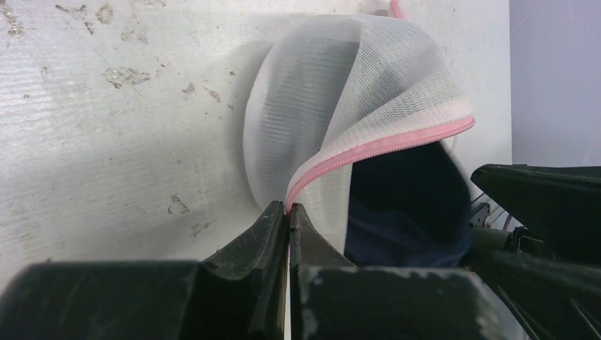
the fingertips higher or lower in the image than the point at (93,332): higher
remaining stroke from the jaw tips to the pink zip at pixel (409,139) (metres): 0.01
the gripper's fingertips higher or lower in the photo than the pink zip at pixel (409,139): lower
